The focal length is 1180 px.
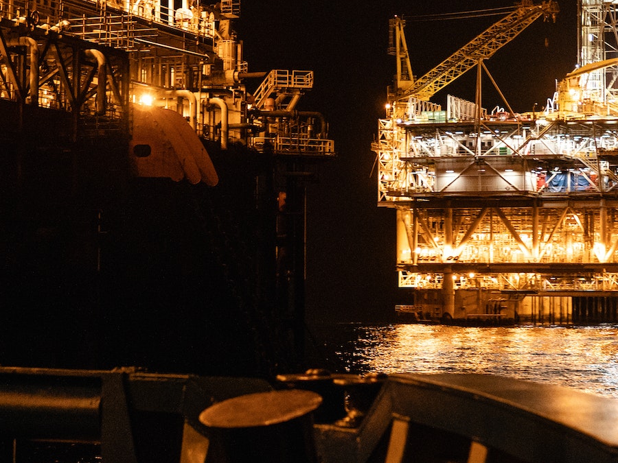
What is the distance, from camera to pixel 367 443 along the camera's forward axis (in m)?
6.50

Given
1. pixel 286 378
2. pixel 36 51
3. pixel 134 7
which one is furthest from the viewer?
pixel 134 7

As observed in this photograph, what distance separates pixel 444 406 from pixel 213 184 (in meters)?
40.7

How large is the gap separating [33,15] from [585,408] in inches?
1504

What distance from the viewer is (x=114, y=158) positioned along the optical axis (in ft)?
132

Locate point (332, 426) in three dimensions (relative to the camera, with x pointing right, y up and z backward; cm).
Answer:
(14, -113, -688)

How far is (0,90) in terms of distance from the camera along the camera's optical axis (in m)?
46.6

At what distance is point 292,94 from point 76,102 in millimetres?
23339

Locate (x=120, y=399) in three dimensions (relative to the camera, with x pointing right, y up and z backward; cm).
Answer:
(-124, -110, -782)

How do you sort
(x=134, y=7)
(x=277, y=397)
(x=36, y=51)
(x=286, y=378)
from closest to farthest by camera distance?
(x=277, y=397)
(x=286, y=378)
(x=36, y=51)
(x=134, y=7)

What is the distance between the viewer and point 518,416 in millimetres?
5063

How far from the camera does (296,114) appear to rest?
2374 inches

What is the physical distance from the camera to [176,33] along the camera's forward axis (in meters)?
53.6

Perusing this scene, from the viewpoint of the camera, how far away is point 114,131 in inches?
1593

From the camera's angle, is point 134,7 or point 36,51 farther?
point 134,7

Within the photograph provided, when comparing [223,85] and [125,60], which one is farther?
[223,85]

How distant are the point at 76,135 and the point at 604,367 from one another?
3583 cm

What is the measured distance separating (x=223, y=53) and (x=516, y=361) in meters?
24.4

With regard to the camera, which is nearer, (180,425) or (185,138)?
(180,425)

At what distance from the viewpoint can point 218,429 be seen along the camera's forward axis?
5.71m

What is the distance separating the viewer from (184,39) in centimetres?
5457

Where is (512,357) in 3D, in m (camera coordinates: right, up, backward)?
(12.33, -7.63, -71.51)

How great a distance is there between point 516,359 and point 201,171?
3111cm
